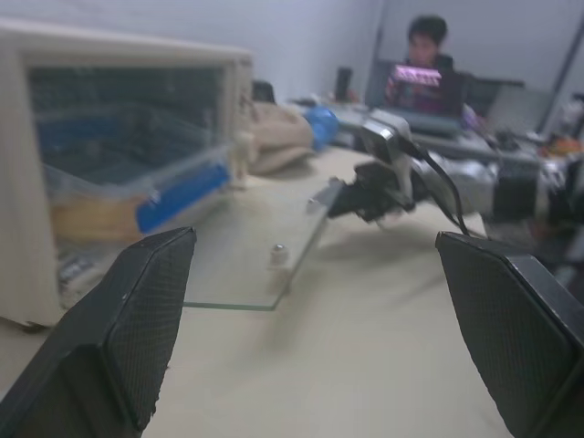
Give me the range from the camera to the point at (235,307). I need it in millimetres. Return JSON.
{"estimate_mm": 296}
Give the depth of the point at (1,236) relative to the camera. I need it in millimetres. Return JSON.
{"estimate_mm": 216}
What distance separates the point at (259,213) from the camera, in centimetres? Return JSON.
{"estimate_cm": 46.1}
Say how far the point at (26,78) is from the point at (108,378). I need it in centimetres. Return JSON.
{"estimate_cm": 19.7}
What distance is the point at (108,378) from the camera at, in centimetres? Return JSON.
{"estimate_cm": 5.7}
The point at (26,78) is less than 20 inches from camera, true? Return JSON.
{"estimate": true}
